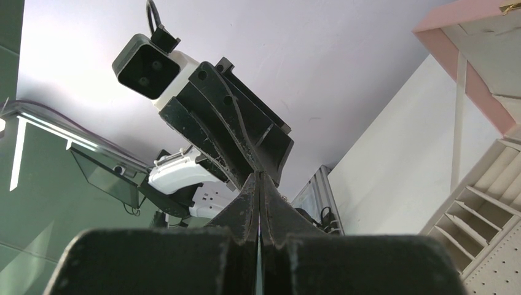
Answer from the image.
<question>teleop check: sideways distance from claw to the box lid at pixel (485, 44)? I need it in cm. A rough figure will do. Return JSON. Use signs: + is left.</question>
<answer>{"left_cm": -20}</answer>
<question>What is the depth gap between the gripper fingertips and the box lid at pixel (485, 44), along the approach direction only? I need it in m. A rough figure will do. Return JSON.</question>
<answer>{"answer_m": 0.13}</answer>
